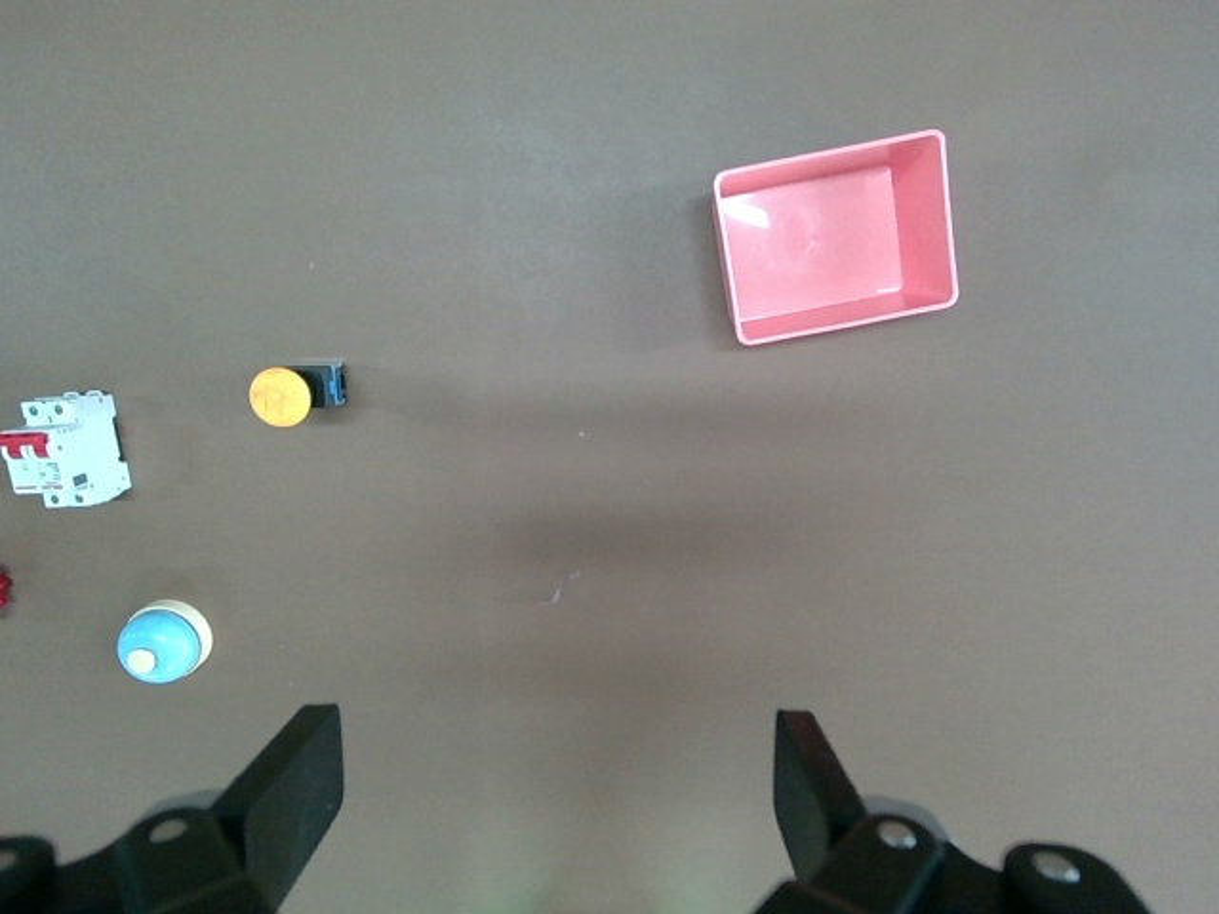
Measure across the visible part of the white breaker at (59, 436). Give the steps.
Actual span: about 7.8 cm
Opposite edges: (52, 397), (74, 507)
Span in pixels = sqrt((74 - 52)^2 + (507 - 397)^2) = 112 px
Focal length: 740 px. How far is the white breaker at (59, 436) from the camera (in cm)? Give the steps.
Distance = focal length * actual span / span in pixels = 740 * 7.8 / 112 = 51.5 cm
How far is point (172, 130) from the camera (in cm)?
50.9
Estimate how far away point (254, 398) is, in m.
0.47
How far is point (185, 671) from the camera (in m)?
0.58
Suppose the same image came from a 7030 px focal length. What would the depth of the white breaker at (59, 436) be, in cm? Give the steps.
Distance = focal length * actual span / span in pixels = 7030 * 7.8 / 112 = 489.6 cm
